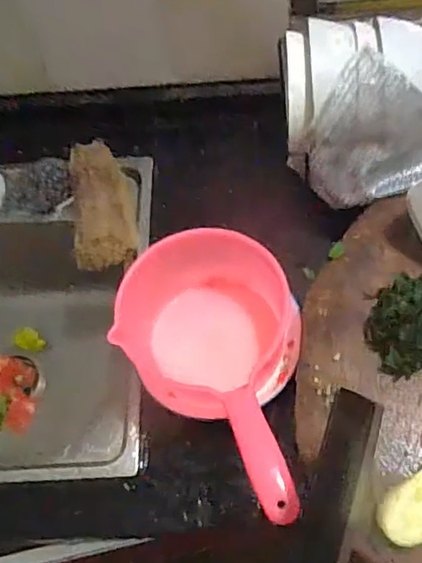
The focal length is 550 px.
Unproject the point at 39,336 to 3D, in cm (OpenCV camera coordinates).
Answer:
(-25.1, 8.8, 86.1)

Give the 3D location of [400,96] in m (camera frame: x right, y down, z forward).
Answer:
(0.190, -0.181, 0.557)

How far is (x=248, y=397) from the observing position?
0.487 m

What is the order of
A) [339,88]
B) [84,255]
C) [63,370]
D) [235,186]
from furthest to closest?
1. [63,370]
2. [235,186]
3. [84,255]
4. [339,88]

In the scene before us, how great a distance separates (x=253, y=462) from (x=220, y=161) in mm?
453

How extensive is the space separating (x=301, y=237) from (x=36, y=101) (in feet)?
1.267

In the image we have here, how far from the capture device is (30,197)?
0.804 metres

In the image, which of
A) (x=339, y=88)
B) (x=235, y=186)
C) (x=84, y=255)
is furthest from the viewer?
(x=235, y=186)

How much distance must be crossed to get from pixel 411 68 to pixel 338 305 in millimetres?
241

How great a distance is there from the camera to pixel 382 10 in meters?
0.678

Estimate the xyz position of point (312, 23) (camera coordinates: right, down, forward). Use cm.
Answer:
(10.6, -25.4, 58.7)

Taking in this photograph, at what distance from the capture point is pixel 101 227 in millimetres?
695

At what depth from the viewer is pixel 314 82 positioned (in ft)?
1.840

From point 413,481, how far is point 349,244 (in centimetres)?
25.7

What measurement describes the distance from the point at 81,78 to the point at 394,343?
0.556 meters

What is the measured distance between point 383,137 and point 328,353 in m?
0.234

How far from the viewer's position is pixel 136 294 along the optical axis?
0.558 metres

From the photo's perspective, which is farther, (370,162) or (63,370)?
(63,370)

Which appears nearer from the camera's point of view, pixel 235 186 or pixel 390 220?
pixel 390 220

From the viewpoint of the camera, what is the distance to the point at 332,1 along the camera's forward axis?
2.206 feet

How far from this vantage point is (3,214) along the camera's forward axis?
0.785 meters

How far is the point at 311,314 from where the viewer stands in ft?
1.765

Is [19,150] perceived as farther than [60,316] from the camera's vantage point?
No
